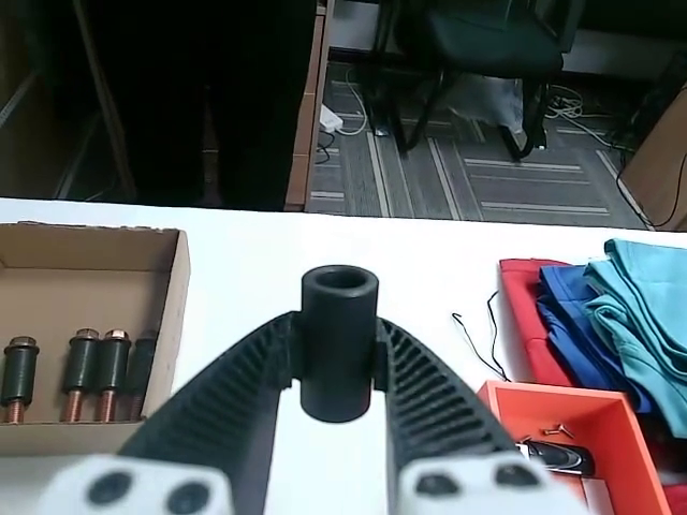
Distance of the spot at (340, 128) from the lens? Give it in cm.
Roughly 169.1cm.
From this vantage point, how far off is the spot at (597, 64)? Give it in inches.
I'd say 77.4in.
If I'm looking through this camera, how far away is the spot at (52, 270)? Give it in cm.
I'd say 39.1cm.
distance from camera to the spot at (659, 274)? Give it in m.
Close to 0.397m.
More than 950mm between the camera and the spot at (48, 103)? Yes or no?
Yes
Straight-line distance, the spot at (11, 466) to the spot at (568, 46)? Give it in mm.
Around 1671mm.
